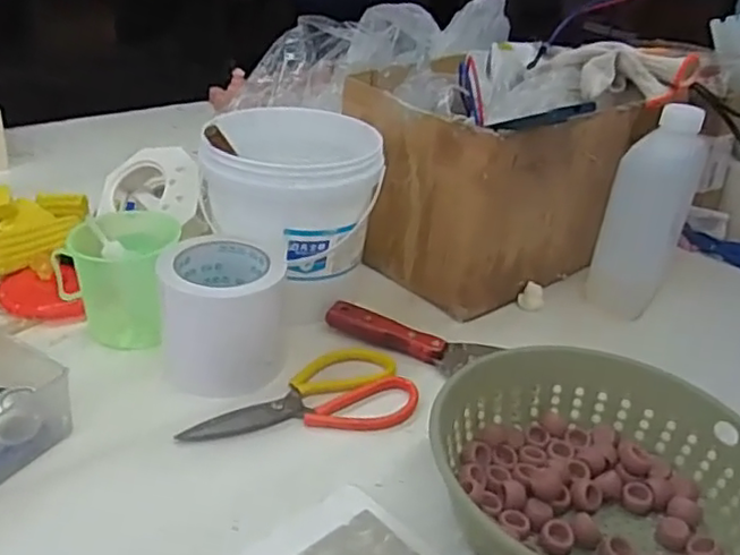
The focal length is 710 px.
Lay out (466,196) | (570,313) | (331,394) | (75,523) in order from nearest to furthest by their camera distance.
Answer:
1. (75,523)
2. (331,394)
3. (466,196)
4. (570,313)

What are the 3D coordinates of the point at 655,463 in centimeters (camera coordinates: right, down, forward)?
(21.8, 14.2, 55.2)

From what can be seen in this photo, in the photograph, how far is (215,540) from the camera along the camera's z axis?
0.47m

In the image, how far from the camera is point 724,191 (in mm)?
950

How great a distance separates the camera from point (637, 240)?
727 millimetres

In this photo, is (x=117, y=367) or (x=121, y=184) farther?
(x=121, y=184)

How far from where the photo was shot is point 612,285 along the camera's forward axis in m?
0.76

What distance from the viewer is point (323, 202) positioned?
0.65 m

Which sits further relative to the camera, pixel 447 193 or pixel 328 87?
pixel 328 87

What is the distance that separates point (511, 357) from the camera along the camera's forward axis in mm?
565

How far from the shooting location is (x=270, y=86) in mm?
825

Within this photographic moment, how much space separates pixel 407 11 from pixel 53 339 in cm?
62.7

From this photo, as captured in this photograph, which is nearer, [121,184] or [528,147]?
[528,147]

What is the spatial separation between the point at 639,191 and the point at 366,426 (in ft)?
1.19

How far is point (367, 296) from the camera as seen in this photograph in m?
0.75

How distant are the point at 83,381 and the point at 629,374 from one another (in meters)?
0.45

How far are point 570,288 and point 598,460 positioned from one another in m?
0.29

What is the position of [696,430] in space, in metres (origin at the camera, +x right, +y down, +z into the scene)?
(0.248, 0.117, 0.551)

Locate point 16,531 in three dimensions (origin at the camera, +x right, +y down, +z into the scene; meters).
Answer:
(-0.235, 0.169, 0.464)

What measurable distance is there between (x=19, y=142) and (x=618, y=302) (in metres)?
0.88

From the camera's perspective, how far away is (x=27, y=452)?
508 mm

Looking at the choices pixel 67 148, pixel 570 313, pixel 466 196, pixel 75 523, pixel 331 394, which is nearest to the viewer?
pixel 75 523

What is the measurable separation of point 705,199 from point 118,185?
75.1 cm
